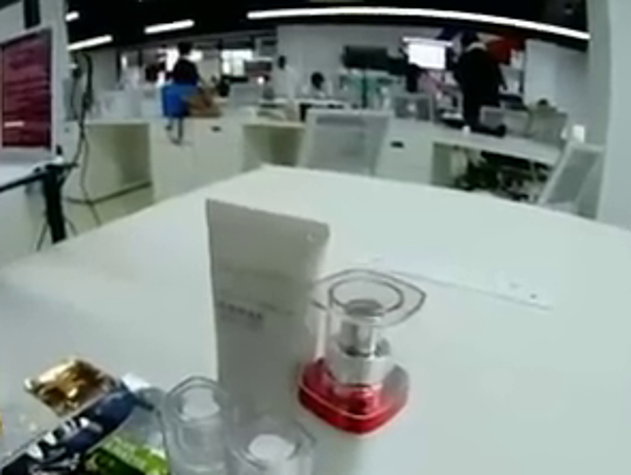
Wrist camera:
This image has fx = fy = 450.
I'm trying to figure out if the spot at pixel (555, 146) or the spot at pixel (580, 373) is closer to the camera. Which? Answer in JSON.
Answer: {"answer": "spot at pixel (580, 373)"}
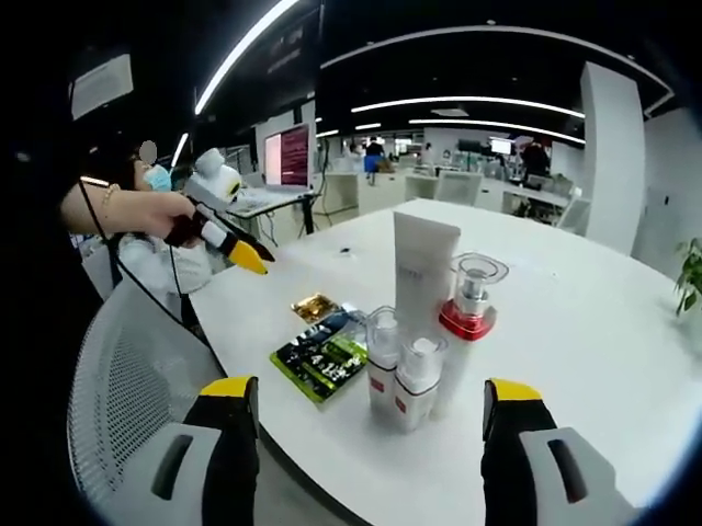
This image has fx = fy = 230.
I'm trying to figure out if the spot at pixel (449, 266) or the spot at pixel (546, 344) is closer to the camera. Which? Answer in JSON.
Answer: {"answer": "spot at pixel (449, 266)"}
